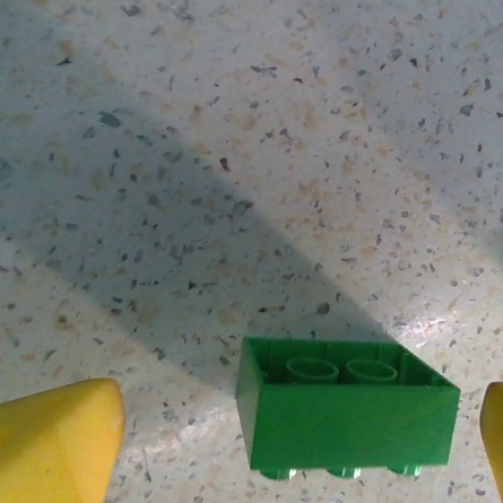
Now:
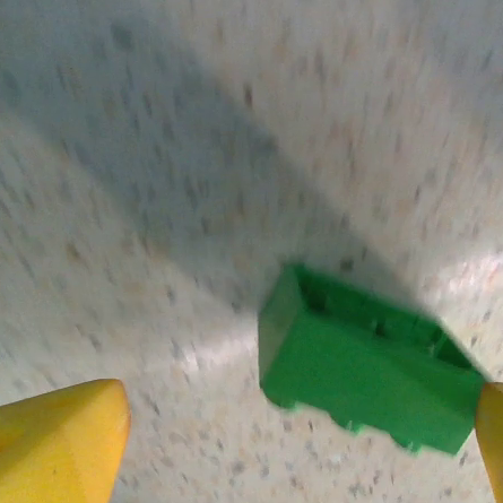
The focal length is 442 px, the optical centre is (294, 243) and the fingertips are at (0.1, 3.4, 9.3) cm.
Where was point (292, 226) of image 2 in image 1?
[271, 278]
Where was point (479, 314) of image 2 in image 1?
[445, 344]
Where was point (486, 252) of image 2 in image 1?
[443, 286]
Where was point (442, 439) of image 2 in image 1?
[433, 456]
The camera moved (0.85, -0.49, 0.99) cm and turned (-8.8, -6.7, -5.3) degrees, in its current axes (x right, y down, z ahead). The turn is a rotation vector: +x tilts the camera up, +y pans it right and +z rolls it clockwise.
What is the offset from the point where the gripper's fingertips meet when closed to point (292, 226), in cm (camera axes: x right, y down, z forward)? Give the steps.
In image 1: (271, 278)
Lens distortion: small
Corrected for the turn = (271, 278) rotated by (8.8, 6.7, 5.3) degrees = (323, 210)
Parallax in x = 323 - 292 = 31 px
Pixels from centre = 323 - 294 = 29 px
Depth = (focal length · move right - pixels from centre · move ahead) / parallax = (442 · 0.85 - 29 · 0.99) / 31 = (375.7 - 28.71) / 31 = 346.99 / 31 = 11.2 cm
Right of the camera = (x - centre x) · depth / focal length = (292 - 294) · 11.2 / 442 = -0.1 cm
Down from the camera = (y - centre y) · depth / focal length = (226 - 243) · 11.2 / 442 = -0.4 cm
From the fingertips = (right, down, depth) - fingertips = (-0.1, -0.4, 11.2) - (0.1, 3.4, 9.3) = (-0.2, -3.8, 1.9) cm
Is that point where the fingertips would close? no
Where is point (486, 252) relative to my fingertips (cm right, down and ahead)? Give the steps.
In image 1: (443, 286)
Lens distortion: small
Corrected for the turn = (443, 286) rotated by (8.8, 6.7, 5.3) degrees = (500, 235)
Parallax in y = 235 - 252 = -17 px
Pixels from centre = 235 - 243 = -8 px
Depth = (focal length · move down - pixels from centre · move ahead) / parallax = (442 · (-0.49) - (-8) · 0.99) / (-17) = (-216.58 - (-7.92)) / (-17) = -208.66 / (-17) = 12.3 cm
Right of the camera = (x - centre x) · depth / focal length = (486 - 294) · 12.3 / 442 = 5.3 cm
Down from the camera = (y - centre y) · depth / focal length = (252 - 243) · 12.3 / 442 = 0.3 cm
From the fingertips = (right, down, depth) - fingertips = (5.3, 0.3, 12.3) - (0.1, 3.4, 9.3) = (5.2, -3.1, 3.0) cm
Is that point where the fingertips would close? no
